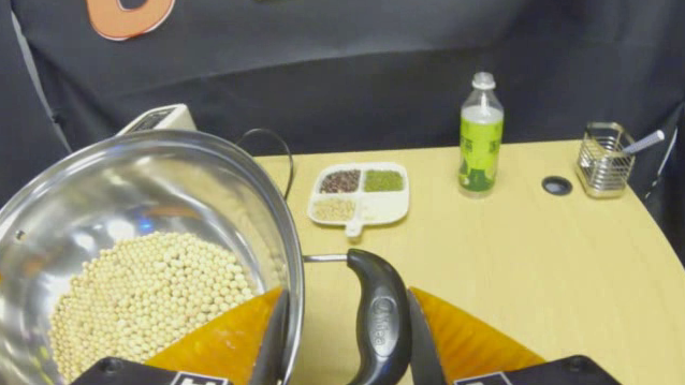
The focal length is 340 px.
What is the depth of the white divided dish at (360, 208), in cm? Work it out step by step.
Actual size ≈ 16.1 cm
Edges: (309, 200), (408, 200)
Size in the image = 408 - 309 = 99 px
Depth = focal length * actual size / size in the image = 340 * 16.1 / 99 = 55.3 cm
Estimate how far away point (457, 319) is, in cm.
11.0
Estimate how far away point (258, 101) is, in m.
0.778
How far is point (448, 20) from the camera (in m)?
0.635
